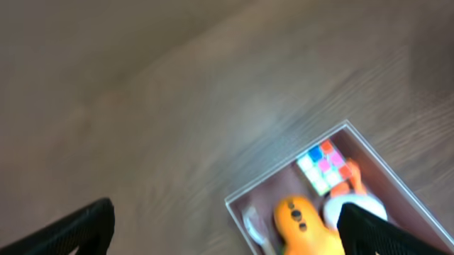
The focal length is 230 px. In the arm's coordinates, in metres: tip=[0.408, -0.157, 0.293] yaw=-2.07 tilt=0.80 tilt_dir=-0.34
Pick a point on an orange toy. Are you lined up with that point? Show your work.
Orange toy: at (311, 239)
Where the gripper would land if lowered straight down: (256, 208)
Gap right in the picture ≈ 0.069 m
Gap up in the picture ≈ -0.037 m
Picture right, in the arm's axes = (cos(yaw), sin(yaw)) = (cos(-2.07), sin(-2.07)) = (-0.479, -0.878)
Picture up, in the arm's axes = (-sin(yaw), cos(yaw)) = (0.878, -0.479)
Move = gap right * picture right + gap up * picture up = 0.069 * (-0.479, -0.878) + (-0.037) * (0.878, -0.479) = (-0.066, -0.043) m
Goal = tip + move = (0.408, -0.157) + (-0.066, -0.043) = (0.342, -0.200) m
Distance to move = sqrt((-0.066)^2 + (-0.043)^2) = 0.079 m
Lined up (within 0.02 m)? 0.079 >= 0.02, so no
